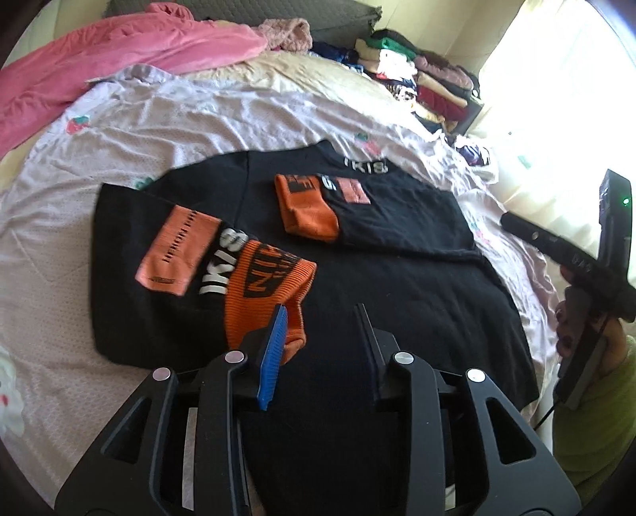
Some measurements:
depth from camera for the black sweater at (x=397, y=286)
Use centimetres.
24.5 centimetres.
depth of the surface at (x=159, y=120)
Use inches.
10.9 inches.
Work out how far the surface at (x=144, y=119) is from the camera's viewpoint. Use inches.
10.6 inches.
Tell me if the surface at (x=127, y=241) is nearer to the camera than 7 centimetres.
No.
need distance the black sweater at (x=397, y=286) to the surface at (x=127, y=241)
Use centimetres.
25.3 centimetres.
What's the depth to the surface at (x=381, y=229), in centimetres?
28.1 centimetres.
